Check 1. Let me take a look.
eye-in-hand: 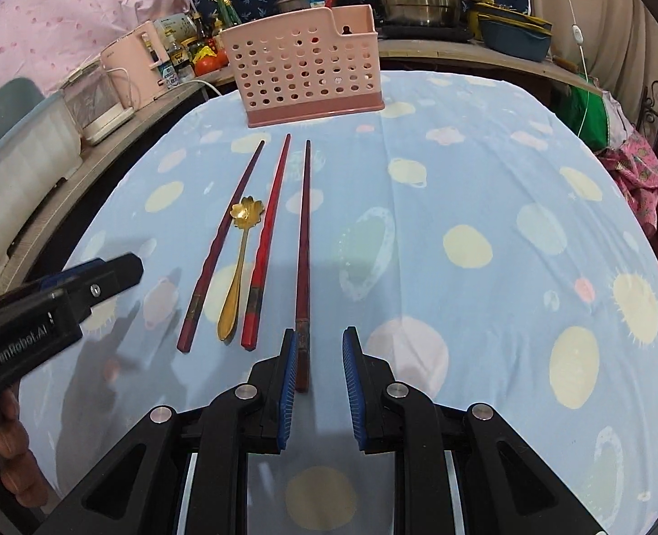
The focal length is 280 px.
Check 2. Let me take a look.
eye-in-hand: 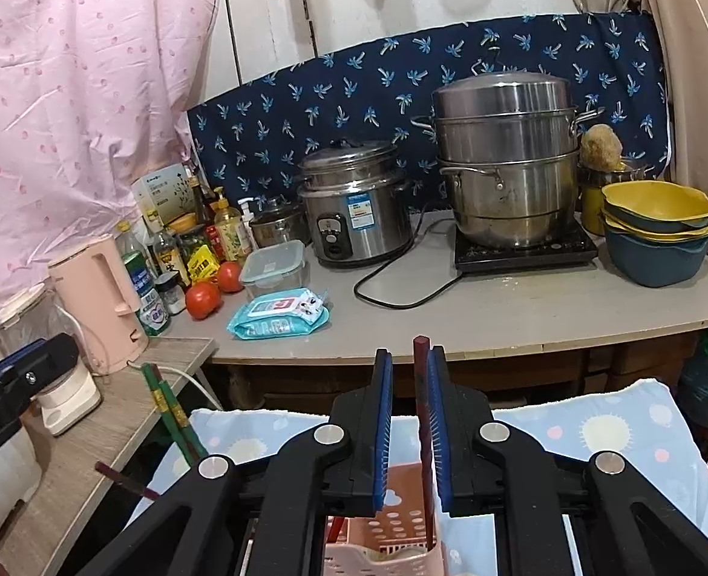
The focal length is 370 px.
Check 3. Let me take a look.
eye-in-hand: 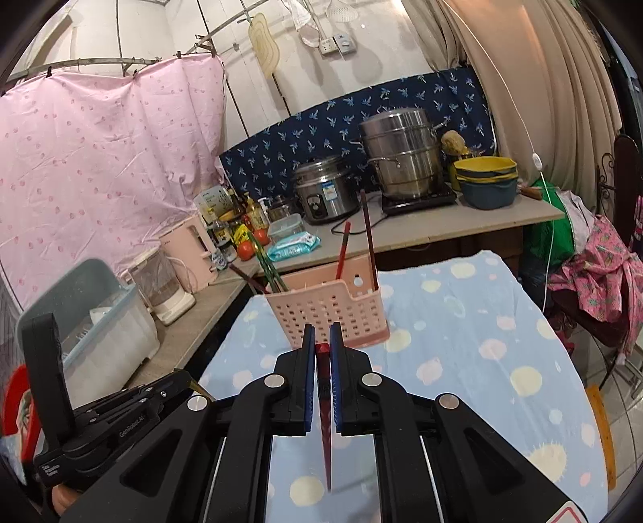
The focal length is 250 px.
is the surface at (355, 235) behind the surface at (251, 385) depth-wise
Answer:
yes
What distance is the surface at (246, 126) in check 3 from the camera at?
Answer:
Looks like 123.1 centimetres.
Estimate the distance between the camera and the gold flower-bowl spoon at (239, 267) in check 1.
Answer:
About 18.8 centimetres.
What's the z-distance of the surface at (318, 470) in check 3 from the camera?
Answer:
Roughly 24.9 centimetres.
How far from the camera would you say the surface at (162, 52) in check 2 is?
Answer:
It's roughly 86.7 centimetres from the lens.
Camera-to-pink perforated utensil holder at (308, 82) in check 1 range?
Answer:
About 29.1 centimetres.
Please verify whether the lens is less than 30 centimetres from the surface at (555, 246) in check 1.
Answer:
yes
